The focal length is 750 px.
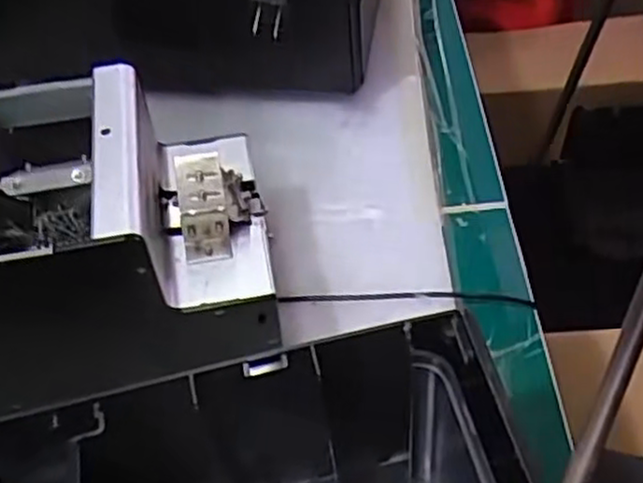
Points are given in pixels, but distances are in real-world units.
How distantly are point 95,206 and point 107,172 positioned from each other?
0.02 metres

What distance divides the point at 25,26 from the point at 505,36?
799 millimetres

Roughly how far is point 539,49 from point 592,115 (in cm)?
14.6

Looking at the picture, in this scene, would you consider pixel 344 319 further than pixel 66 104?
Yes

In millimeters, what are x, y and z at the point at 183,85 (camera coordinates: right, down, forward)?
(-108, -122, 585)

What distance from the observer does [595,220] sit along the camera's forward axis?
44.50 inches

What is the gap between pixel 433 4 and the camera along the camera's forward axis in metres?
0.66

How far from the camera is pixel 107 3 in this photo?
1.714 feet

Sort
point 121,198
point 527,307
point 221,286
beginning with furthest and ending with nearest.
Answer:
point 527,307 > point 221,286 > point 121,198

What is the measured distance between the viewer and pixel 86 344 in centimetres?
39.5

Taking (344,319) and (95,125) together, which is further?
(344,319)

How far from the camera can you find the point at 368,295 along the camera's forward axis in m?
0.47

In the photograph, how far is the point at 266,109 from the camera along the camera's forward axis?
1.915 ft

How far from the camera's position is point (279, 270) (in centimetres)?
48.2

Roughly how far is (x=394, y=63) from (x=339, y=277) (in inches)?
8.30

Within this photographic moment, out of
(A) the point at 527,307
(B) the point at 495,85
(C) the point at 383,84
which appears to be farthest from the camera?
(B) the point at 495,85

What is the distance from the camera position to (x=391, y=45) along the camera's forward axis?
60.6 cm

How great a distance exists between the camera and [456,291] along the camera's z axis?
465 millimetres

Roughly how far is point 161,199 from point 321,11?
17.9cm

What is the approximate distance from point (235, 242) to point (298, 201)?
11.9 cm

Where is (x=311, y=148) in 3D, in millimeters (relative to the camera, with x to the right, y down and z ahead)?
(-7, -69, 554)

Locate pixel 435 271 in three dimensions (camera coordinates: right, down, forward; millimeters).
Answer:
(72, 19, 473)

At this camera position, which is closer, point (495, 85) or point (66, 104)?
point (66, 104)
